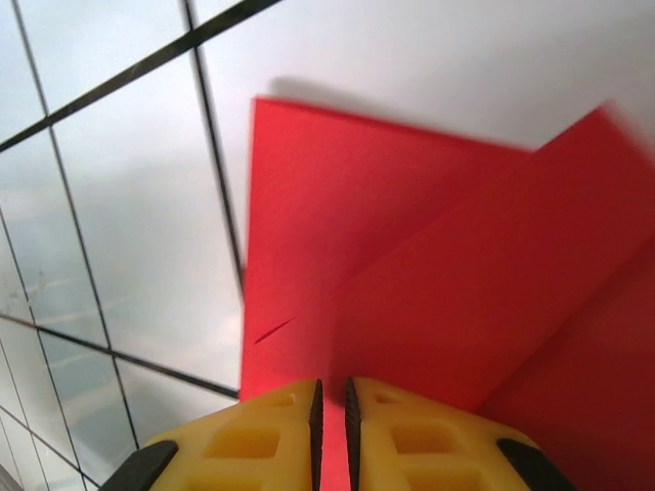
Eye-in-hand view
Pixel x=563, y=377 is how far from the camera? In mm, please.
Looks like 65 millimeters.
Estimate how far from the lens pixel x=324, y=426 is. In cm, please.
9.8 centimeters or so.
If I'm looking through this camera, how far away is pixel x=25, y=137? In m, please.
Close to 0.179 meters.
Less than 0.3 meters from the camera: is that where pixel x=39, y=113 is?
yes
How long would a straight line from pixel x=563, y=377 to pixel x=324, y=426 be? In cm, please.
That's roughly 5.5 centimeters.
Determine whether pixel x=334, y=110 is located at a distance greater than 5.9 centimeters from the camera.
yes
